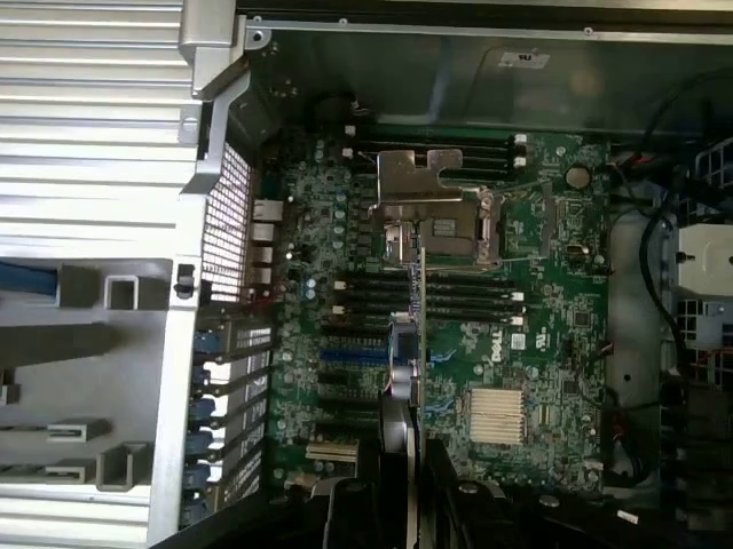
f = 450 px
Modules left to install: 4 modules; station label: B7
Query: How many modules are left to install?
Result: There are 4 modules left to install.
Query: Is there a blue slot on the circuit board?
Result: Yes, there is a blue slot on the circuit board.
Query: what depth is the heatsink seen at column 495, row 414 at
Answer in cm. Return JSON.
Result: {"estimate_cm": 37.5}
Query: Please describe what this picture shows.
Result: The picture shows the inside of an open computer case with a green motherboard, several expansion and memory slots, an opened processor socket, and a dark gripper reaching in from the bottom edge while holding a thin board.
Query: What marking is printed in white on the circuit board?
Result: The word DELL is printed in white on the circuit board.
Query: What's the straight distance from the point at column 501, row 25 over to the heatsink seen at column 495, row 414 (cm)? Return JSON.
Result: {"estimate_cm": 28.7}
